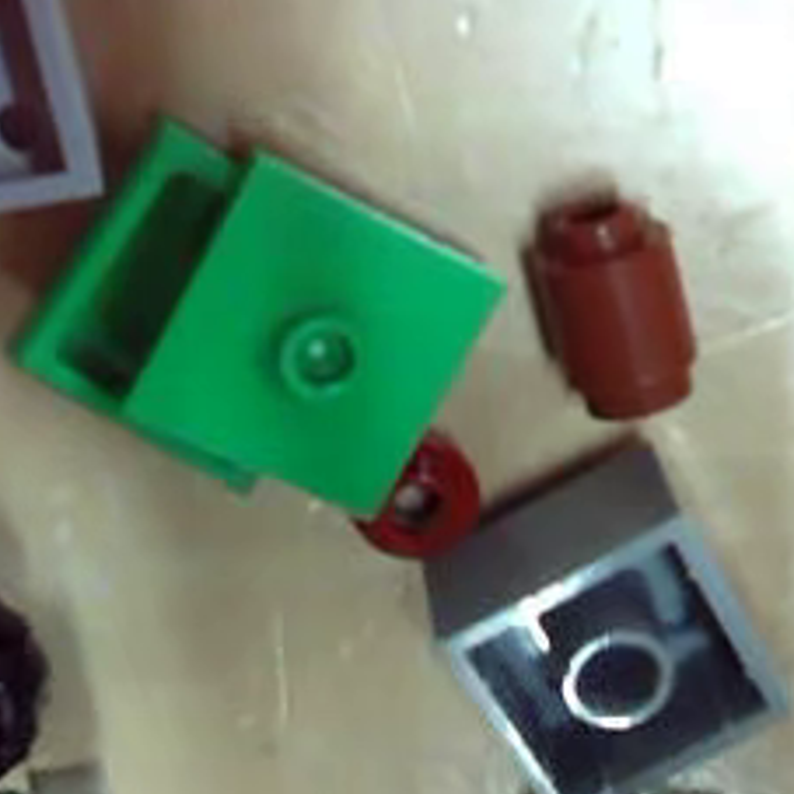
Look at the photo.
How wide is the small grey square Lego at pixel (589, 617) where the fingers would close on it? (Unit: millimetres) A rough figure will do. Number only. 26
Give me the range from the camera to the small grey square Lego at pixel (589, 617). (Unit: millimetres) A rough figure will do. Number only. 118
